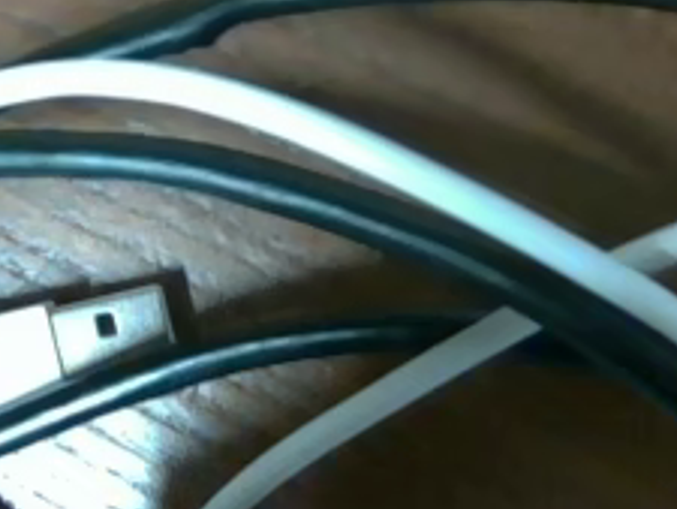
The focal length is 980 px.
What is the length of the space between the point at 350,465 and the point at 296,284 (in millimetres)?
21

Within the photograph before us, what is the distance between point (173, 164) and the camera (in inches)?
3.97

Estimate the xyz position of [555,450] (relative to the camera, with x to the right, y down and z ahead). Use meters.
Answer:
(0.022, 0.021, 0.109)

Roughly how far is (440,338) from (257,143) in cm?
2.9

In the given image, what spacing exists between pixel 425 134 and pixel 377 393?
1.09 inches

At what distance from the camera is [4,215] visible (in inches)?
4.36

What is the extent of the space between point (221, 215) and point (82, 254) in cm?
1.7

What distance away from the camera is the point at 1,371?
0.10 m

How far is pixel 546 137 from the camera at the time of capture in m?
0.11

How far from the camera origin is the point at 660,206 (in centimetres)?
10.8

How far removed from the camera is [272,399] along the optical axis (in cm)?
11.0

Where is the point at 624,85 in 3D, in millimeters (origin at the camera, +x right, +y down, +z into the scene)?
(28, -17, 107)

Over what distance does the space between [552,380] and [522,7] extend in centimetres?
3.9

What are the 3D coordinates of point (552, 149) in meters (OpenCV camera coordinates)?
(0.021, -0.011, 0.108)

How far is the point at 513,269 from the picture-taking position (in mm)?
94

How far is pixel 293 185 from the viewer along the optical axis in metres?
0.10

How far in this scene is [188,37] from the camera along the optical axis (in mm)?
104

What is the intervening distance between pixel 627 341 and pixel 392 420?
27 mm
